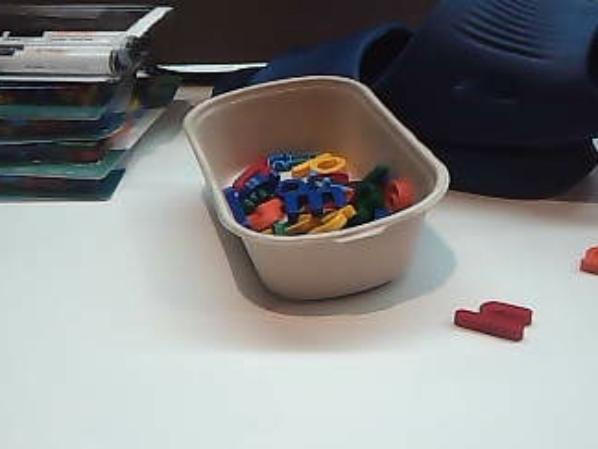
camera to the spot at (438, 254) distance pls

46.2 centimetres.

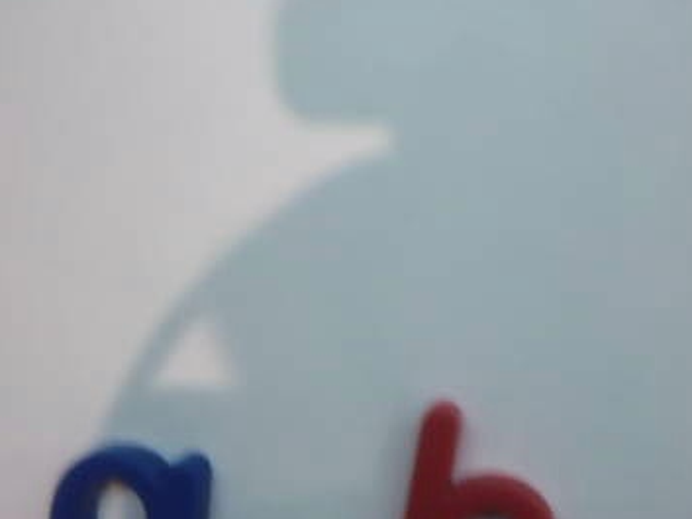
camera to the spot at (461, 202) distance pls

12.6 centimetres.

